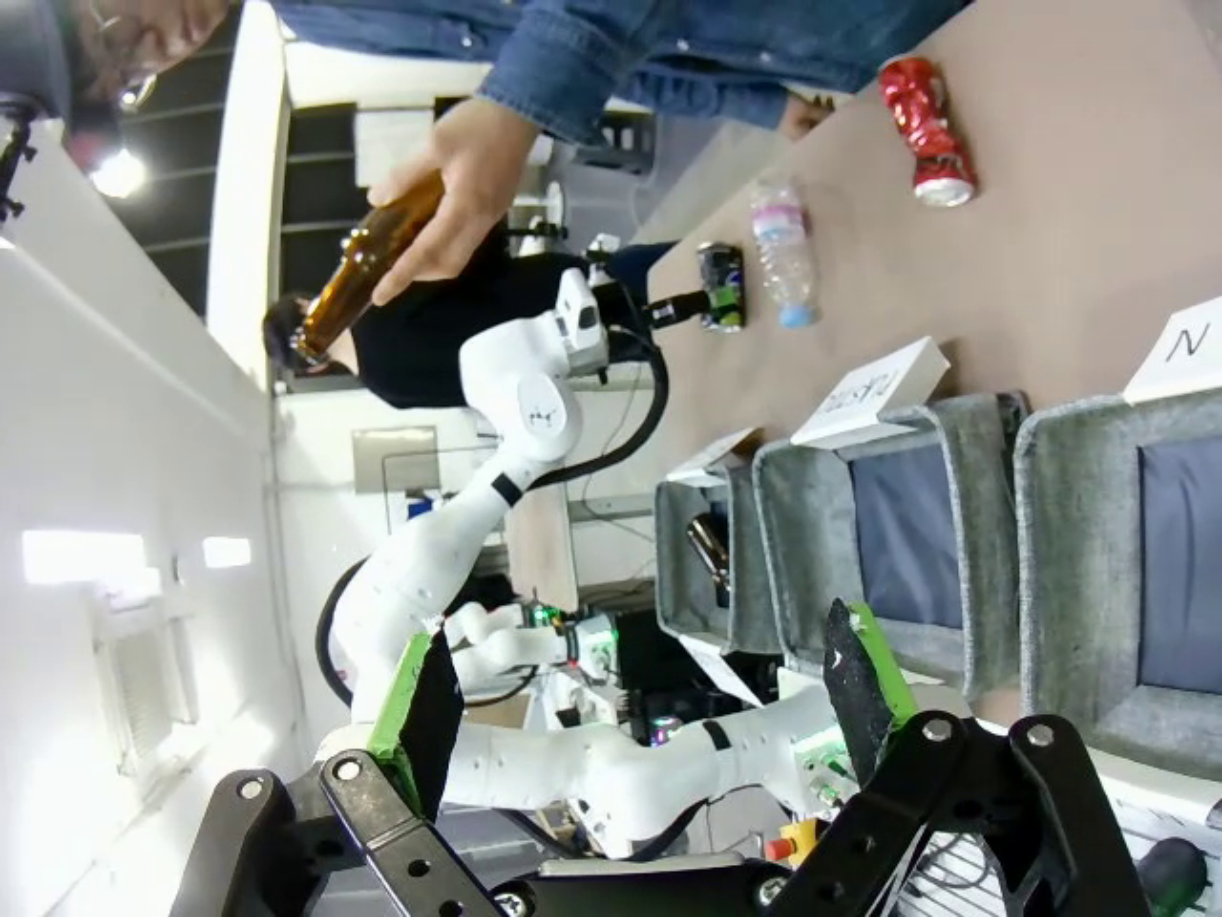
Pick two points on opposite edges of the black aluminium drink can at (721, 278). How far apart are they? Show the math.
Physical size ≈ 11.6 cm
Edge pixels: (719, 242), (724, 332)
Size in the image = √((724 − 719)² + (332 − 242)²) = 90 px
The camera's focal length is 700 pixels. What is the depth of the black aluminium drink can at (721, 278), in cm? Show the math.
Distance from the camera = focal length × physical size ÷ size in the image = 700 × 11.6 ÷ 90 = 90.2 cm
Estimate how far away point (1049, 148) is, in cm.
39.8
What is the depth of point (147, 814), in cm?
196.7
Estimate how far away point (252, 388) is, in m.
4.707
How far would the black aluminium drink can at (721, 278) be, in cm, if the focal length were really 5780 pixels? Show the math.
Distance from the camera = focal length × physical size ÷ size in the image = 5780 × 11.6 ÷ 90 = 745.0 cm
